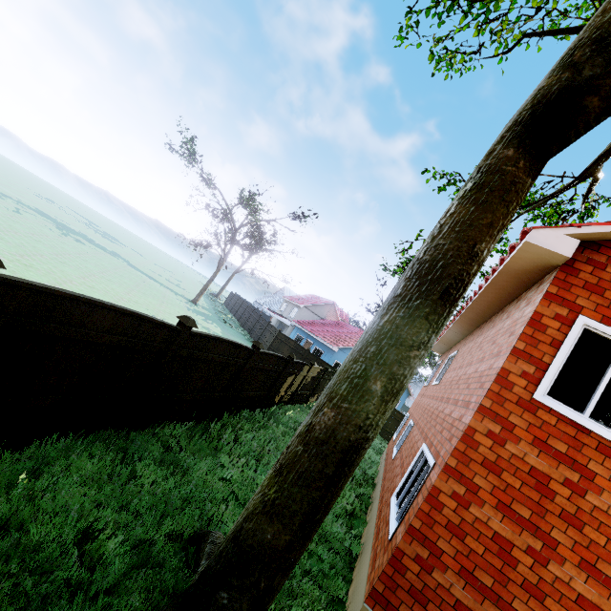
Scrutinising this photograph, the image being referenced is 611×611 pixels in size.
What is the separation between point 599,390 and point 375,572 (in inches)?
162

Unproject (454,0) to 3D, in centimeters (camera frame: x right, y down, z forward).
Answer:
(294, -601, 602)

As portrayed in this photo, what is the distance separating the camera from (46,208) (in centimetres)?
3050

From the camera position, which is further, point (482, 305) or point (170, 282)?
point (170, 282)

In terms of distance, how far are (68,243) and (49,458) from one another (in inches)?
783

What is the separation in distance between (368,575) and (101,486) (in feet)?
14.1

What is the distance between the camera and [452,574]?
4.10m

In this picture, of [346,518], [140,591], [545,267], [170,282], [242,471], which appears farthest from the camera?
[170,282]

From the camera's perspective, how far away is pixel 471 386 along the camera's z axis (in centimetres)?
571

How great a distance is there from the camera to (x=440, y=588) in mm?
4098

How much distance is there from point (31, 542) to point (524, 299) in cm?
780

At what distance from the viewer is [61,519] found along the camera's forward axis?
3582mm

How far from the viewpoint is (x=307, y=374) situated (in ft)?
46.3

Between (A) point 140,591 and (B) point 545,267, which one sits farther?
(B) point 545,267

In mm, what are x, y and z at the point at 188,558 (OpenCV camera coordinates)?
(-1517, 3276, 3963)

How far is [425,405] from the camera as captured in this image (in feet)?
35.2

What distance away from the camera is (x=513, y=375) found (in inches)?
177

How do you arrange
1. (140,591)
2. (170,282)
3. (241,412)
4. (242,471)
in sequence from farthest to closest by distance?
(170,282)
(241,412)
(242,471)
(140,591)

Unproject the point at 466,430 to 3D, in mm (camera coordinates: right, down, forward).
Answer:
(2357, 1826, 4477)

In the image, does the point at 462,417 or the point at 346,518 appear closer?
the point at 462,417

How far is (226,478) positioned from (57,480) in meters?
3.33

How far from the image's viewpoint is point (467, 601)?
3.99m

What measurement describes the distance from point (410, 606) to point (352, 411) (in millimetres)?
3592
